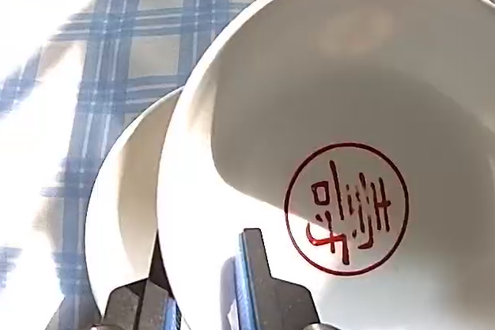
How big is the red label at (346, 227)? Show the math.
Physical span ≈ 4.0 cm
Opposite edges: (346, 142), (346, 275)
Apparent span = 275 - 142 = 133 px
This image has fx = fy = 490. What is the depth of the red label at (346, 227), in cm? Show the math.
Depth = focal length * physical span / apparent span = 490 * 4.0 / 133 = 14.7 cm
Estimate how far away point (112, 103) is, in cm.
27.0
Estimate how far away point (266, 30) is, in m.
0.12
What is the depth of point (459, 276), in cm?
13.0
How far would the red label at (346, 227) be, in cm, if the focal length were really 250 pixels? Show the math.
Depth = focal length * physical span / apparent span = 250 * 4.0 / 133 = 7.5 cm
